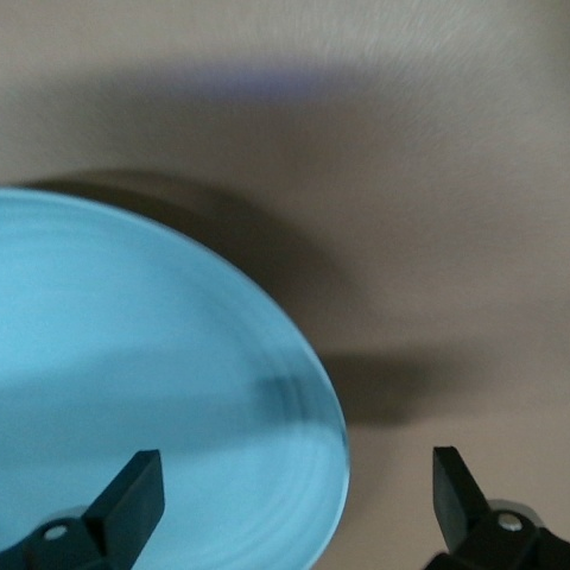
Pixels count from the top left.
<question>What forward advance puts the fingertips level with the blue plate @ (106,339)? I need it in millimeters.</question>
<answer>13</answer>
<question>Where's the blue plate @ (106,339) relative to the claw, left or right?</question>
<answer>left</answer>
